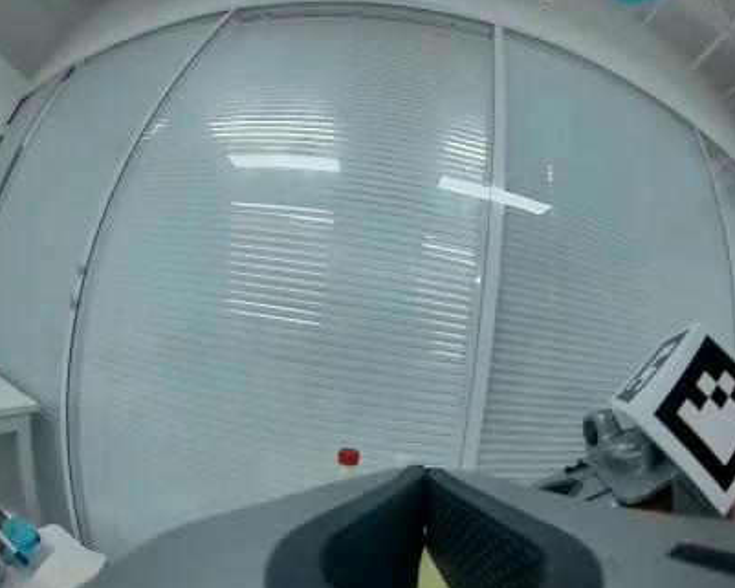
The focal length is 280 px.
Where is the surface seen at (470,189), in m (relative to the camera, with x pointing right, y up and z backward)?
(0.248, 0.269, -0.650)

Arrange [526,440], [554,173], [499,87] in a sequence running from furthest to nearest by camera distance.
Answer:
[499,87] > [554,173] > [526,440]

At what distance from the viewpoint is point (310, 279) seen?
0.625 meters

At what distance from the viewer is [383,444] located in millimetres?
532

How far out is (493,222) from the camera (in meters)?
0.620

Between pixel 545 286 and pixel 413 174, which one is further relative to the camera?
pixel 413 174

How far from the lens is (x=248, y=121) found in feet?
2.458

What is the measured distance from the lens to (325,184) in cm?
67.8

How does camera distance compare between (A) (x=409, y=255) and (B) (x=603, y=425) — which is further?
(A) (x=409, y=255)

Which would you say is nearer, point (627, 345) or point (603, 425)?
point (603, 425)

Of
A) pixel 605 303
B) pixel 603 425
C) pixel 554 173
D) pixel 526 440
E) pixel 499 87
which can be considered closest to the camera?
pixel 603 425

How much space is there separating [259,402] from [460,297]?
503 mm

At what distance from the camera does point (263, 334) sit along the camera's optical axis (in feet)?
1.989

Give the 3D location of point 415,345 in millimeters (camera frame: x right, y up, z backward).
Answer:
(100, -109, -574)

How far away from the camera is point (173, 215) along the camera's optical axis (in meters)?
0.694

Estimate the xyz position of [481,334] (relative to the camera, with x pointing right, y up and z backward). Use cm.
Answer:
(24.5, -8.5, -56.0)

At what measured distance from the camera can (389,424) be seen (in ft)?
1.776

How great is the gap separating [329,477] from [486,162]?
0.862 meters

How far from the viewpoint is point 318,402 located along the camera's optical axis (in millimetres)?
564

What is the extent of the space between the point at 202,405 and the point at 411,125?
2.871 feet

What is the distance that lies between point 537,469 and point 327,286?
0.649m

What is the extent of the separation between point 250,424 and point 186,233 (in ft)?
1.632

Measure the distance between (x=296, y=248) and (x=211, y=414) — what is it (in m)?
0.428
